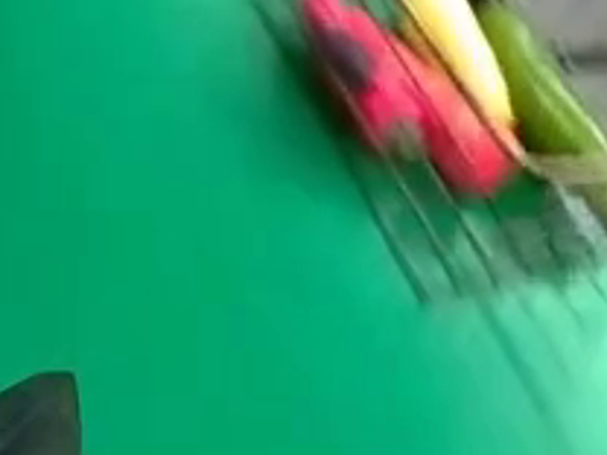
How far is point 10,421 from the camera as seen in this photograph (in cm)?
9.1

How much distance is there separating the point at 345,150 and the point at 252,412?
0.179m

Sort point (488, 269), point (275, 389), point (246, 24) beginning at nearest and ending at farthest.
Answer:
point (275, 389), point (488, 269), point (246, 24)

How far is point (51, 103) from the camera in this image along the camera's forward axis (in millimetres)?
478

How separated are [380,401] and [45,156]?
7.68 inches

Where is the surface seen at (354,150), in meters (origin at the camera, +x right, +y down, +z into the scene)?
(0.029, -0.043, 0.532)

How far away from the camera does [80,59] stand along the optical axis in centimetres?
50.5

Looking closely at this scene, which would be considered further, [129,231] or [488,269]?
[488,269]

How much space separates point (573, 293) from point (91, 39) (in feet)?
0.977

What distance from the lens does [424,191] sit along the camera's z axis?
53.1 cm

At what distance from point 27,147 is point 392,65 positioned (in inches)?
7.83

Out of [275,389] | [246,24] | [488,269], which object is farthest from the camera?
[246,24]

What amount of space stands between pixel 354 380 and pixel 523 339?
10.7 centimetres

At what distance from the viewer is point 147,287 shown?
430 millimetres

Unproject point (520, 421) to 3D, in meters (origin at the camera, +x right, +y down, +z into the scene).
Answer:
(0.106, 0.095, 0.456)

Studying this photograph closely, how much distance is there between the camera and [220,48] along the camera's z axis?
55.0 centimetres

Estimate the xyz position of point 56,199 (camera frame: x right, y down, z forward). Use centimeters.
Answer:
(-11.3, -1.2, 44.2)

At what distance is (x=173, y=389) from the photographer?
1.316 ft

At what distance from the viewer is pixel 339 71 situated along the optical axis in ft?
1.732

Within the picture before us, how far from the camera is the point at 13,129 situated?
45.9 centimetres

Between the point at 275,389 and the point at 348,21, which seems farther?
the point at 348,21

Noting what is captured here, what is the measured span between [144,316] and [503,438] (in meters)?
0.178
